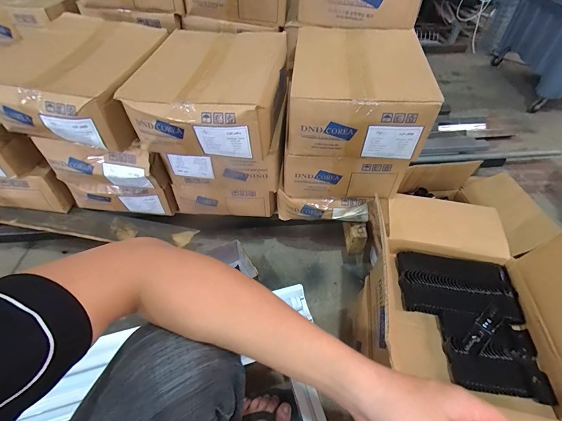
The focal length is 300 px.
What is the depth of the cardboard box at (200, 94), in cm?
65.8
